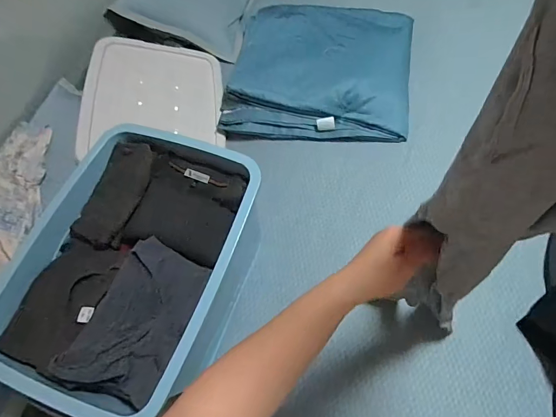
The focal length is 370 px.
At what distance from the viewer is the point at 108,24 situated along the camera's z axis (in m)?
1.248

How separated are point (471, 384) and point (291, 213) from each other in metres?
0.585

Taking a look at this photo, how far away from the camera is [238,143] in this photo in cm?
112.6

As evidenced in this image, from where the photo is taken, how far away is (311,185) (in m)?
1.084

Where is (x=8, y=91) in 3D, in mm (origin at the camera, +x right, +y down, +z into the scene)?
(-807, -355, 1159)

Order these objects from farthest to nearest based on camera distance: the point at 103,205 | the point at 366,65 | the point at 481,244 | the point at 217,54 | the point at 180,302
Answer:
the point at 217,54
the point at 366,65
the point at 103,205
the point at 180,302
the point at 481,244

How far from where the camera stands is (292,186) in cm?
107.7

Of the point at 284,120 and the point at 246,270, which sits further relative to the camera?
the point at 284,120

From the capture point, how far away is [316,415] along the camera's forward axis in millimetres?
812

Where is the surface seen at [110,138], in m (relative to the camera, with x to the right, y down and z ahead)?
(-0.364, -0.156, 0.834)

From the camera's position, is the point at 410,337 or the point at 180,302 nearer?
the point at 180,302

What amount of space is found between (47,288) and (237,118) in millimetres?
637

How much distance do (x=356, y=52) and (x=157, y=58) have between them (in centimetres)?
61.1

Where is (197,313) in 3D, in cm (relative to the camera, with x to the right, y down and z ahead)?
(-13.6, 17.9, 65.5)

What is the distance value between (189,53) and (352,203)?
73.3 centimetres

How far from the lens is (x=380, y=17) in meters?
1.137

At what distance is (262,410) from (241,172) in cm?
54.9

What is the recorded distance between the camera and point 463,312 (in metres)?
0.851

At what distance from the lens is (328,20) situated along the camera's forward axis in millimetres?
1176

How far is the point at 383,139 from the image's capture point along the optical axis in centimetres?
106.2

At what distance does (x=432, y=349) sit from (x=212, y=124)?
869 mm

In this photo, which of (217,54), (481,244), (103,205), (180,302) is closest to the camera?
(481,244)

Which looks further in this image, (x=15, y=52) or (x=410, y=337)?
(x=15, y=52)
